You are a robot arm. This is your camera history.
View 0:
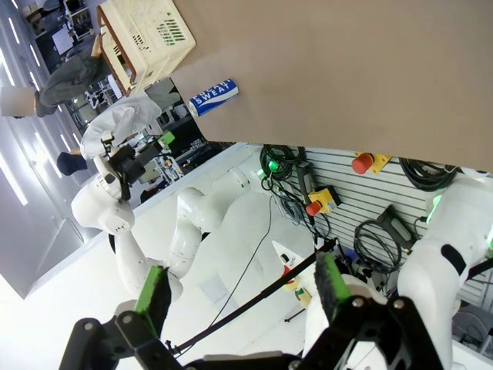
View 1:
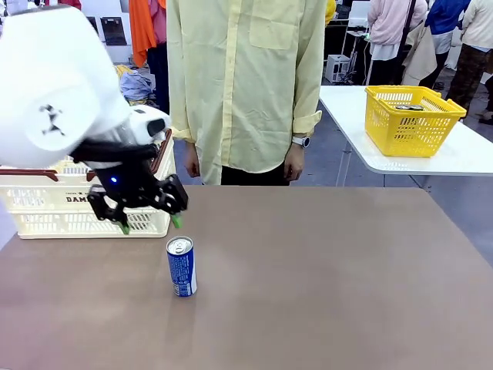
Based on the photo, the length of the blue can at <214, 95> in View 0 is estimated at 136 millimetres.
